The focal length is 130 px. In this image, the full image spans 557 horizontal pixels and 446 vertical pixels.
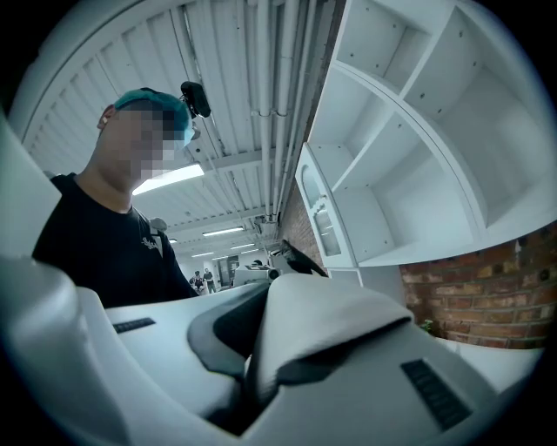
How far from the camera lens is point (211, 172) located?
1705 millimetres

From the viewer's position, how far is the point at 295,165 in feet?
5.91

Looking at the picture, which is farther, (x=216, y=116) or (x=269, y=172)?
(x=269, y=172)

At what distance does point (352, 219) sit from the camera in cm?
50.3

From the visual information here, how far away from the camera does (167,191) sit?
207.5cm

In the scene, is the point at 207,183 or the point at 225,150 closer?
the point at 225,150

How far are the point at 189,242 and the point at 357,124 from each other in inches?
170.84

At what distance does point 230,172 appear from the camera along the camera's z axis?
2146 millimetres

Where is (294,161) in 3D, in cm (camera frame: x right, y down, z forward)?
(24.3, -80.8, 172.3)

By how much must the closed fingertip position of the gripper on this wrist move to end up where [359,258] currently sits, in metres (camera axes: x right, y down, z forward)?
(0.325, 0.096, 0.345)

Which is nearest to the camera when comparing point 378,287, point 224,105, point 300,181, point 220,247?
point 378,287

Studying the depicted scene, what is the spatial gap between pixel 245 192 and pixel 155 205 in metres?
2.10

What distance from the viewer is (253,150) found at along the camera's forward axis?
1819 millimetres

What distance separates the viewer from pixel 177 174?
130.3 cm

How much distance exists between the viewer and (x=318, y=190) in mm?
638

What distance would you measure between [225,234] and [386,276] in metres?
3.65

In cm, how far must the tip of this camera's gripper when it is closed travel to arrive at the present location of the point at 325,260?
66.7

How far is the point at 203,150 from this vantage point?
1546 millimetres

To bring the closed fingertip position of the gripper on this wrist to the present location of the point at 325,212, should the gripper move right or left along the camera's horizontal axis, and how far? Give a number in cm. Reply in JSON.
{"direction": "right", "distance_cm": 24.1}

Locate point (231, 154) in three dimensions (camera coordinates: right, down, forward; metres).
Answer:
(-0.684, -0.974, 1.785)

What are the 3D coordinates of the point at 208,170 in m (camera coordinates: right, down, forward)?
(-0.953, -0.690, 1.645)

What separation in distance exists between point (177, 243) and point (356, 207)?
446.6 centimetres

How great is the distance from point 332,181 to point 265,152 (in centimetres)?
110.8

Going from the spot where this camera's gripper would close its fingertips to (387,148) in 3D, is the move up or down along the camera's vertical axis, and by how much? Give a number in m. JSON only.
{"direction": "up", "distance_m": 0.273}

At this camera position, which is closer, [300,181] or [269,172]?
[300,181]

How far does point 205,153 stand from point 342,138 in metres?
1.75

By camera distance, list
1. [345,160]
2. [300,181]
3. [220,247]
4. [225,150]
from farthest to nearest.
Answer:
[220,247]
[225,150]
[300,181]
[345,160]
